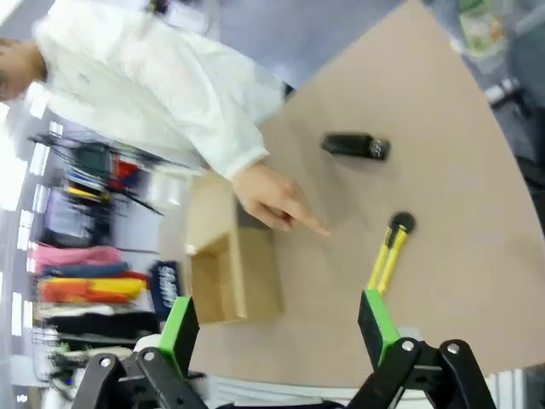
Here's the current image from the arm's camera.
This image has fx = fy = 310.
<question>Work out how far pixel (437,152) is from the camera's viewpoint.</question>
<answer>15.0 inches</answer>
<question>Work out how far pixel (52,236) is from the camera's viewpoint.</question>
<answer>71.6 inches</answer>
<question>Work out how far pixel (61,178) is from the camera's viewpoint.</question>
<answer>229.1 inches</answer>
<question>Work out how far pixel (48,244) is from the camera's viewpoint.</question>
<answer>69.8 inches</answer>
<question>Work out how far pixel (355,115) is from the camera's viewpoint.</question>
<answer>19.9 inches</answer>
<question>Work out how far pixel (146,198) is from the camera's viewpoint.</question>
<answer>178.1 inches</answer>
